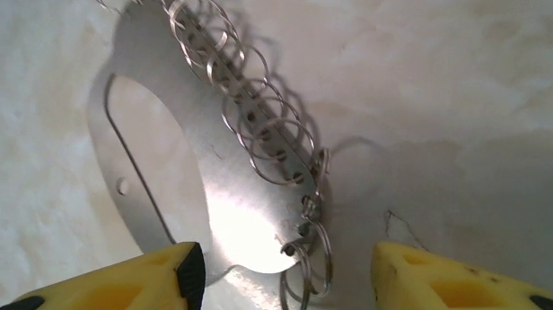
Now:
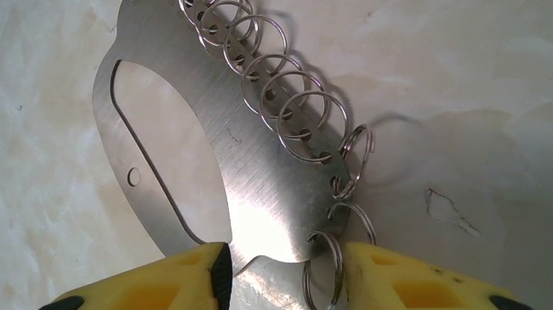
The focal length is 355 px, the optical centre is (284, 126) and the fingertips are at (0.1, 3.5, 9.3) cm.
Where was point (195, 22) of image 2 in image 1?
[184, 43]
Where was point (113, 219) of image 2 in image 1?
[102, 226]
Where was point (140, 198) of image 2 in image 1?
[128, 207]
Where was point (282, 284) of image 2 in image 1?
[255, 293]
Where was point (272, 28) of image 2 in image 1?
[255, 54]
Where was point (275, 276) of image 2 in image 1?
[249, 285]
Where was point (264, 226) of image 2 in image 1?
[241, 237]
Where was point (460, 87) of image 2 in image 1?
[419, 119]
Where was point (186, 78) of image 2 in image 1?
[175, 96]
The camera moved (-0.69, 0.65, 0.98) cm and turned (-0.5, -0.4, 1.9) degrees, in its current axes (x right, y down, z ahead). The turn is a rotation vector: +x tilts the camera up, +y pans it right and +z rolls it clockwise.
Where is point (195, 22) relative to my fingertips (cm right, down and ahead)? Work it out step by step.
Same point in image 1: (184, 43)
Lens distortion: small
Corrected for the turn = (184, 43) rotated by (0.5, 0.4, -1.9) degrees = (184, 43)
Shift in y = 43 - 22 = 21 px
Pixels from centre = 43 - 126 = -83 px
Depth = (focal length · move down - pixels from centre · move ahead) / shift = (355 · 0.65 - (-83) · 0.98) / 21 = (230.75 - (-81.34)) / 21 = 312.09 / 21 = 14.9 cm
Right of the camera = (x - centre x) · depth / focal length = (195 - 284) · 14.9 / 355 = -3.7 cm
Down from the camera = (y - centre y) · depth / focal length = (22 - 126) · 14.9 / 355 = -4.4 cm
From the fingertips = (right, down, depth) - fingertips = (-3.7, -4.4, 14.9) - (0.1, 3.5, 9.3) = (-3.8, -7.9, 5.6) cm
If I closed now, would that point be between the fingertips? no
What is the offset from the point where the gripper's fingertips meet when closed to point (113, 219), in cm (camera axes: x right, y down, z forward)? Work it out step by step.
Same point in image 1: (102, 226)
Lens distortion: small
Corrected for the turn = (102, 226) rotated by (0.5, 0.4, -1.9) degrees = (109, 228)
Shift in y = 228 - 219 = 9 px, too small to triangulate
Depth by eye ≈ 15.4 cm
Right of the camera = (x - centre x) · depth / focal length = (113 - 284) · 15.4 / 355 = -7.4 cm
Down from the camera = (y - centre y) · depth / focal length = (219 - 126) · 15.4 / 355 = 4.0 cm
From the fingertips = (right, down, depth) - fingertips = (-7.4, 4.0, 15.4) - (0.1, 3.5, 9.3) = (-7.5, 0.5, 6.1) cm
If I closed now, would that point be between the fingertips? no
